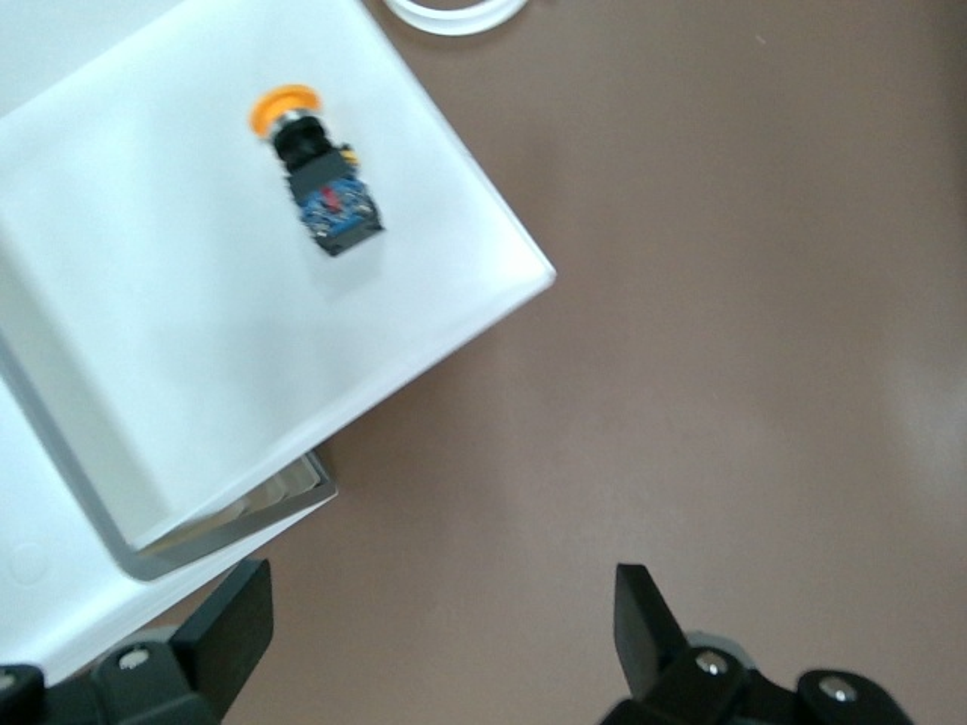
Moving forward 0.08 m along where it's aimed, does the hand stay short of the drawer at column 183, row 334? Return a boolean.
True

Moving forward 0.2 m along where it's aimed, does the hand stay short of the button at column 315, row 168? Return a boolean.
False

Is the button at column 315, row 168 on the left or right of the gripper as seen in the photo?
Left.

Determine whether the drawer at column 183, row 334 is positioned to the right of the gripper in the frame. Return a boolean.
False

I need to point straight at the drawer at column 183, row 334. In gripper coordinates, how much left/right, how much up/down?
Left by 0.150 m, then up by 0.058 m.

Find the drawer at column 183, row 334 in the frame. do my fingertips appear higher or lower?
Lower.

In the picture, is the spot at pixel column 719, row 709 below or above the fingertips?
Below.

